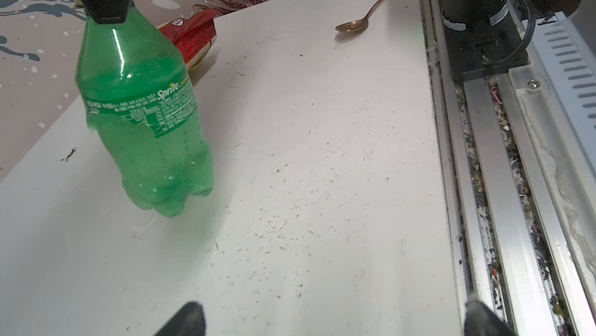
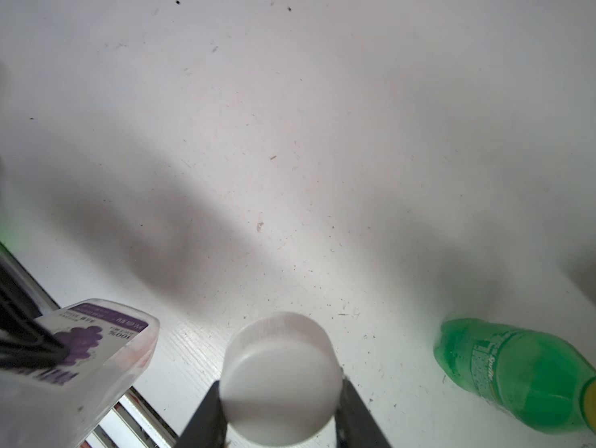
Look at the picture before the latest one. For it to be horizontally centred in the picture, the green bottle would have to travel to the right.
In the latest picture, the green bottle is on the right.
